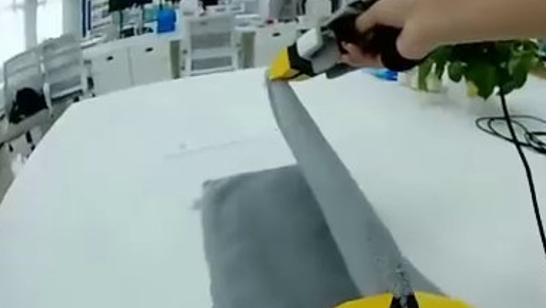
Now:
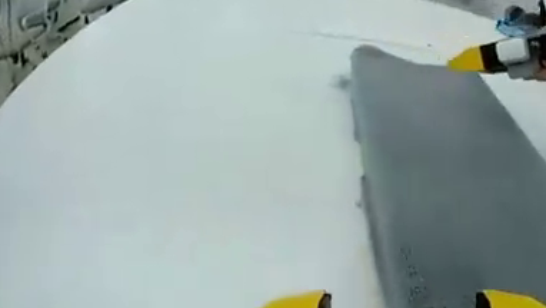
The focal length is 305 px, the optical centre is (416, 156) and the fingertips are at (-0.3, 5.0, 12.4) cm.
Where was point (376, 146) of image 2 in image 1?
[223, 273]
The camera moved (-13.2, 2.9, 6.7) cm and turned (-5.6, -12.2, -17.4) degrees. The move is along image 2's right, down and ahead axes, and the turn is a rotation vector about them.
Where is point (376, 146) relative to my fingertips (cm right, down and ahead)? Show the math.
Same point in image 1: (223, 273)
Lens distortion: too large to triangulate
Depth by eye ≈ 23.4 cm
Right of the camera = (x - centre x) × depth / focal length = (376 - 416) × 23.4 / 305 = -3.1 cm
Down from the camera = (y - centre y) × depth / focal length = (146 - 156) × 23.4 / 305 = -0.8 cm
From the fingertips = (right, down, depth) - fingertips = (-3.1, -0.8, 23.4) - (-0.3, 5.0, 12.4) = (-2.8, -5.8, 11.0) cm
If I closed now, would that point be between the fingertips? no
